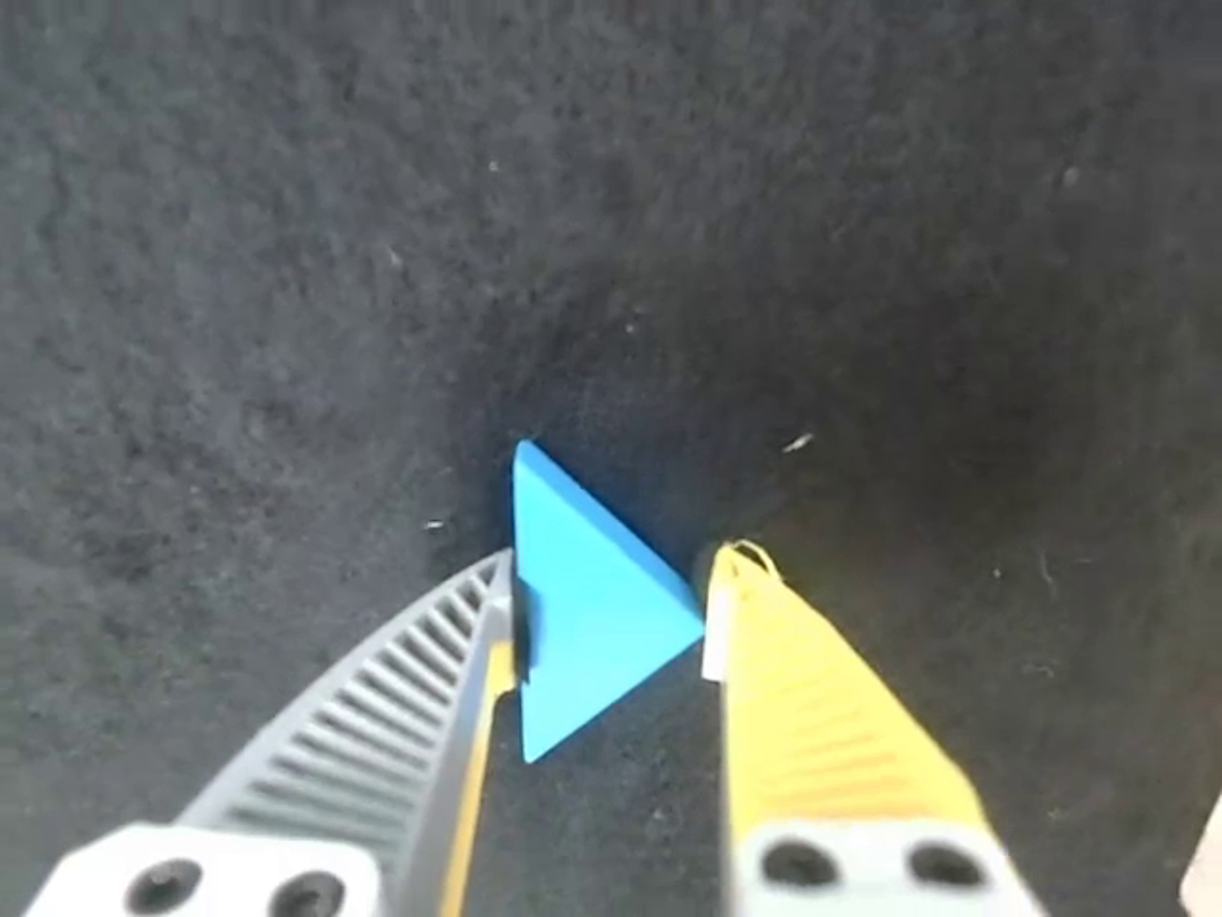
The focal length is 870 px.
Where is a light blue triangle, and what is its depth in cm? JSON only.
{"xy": [583, 602], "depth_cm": 10.6}
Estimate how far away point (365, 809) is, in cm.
8.1
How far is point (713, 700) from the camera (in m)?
0.120
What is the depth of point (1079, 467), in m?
0.105
